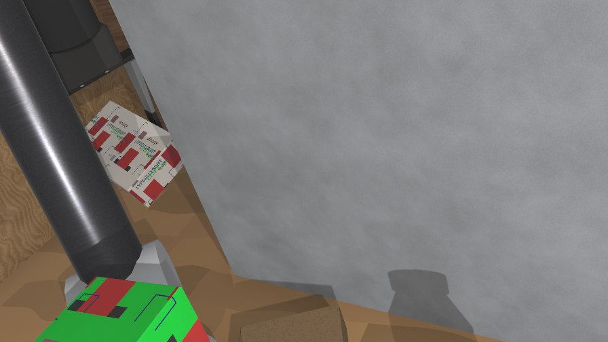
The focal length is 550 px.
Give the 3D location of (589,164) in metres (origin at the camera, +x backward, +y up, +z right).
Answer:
(-0.315, 0.004, 0.164)

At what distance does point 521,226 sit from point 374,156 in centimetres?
11.0

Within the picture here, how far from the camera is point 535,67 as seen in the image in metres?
0.30

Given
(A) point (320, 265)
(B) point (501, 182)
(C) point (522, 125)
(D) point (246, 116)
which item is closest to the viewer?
(C) point (522, 125)

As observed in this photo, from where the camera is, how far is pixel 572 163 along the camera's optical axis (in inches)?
12.62

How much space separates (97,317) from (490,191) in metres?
0.25

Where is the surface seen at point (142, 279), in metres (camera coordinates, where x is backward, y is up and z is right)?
(-0.395, -0.078, -0.117)

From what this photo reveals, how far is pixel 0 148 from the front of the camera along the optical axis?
0.73m

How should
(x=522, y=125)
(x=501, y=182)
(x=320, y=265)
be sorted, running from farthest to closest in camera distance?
(x=320, y=265), (x=501, y=182), (x=522, y=125)

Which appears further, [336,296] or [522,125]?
[336,296]

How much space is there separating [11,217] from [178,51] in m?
0.45

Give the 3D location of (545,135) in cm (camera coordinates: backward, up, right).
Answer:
(-31.9, 2.1, 14.1)

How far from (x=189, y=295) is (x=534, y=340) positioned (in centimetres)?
34.9

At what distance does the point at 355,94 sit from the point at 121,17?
0.22m

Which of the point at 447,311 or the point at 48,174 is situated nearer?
the point at 48,174

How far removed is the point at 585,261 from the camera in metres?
0.35

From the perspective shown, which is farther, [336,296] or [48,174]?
[336,296]

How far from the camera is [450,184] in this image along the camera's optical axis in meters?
0.38

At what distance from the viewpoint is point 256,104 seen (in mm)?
431

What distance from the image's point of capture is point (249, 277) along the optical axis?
0.59m

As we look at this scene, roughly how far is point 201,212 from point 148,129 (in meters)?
0.13

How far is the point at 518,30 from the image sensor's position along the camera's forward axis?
29.3 cm

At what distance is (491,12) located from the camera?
29.5 centimetres
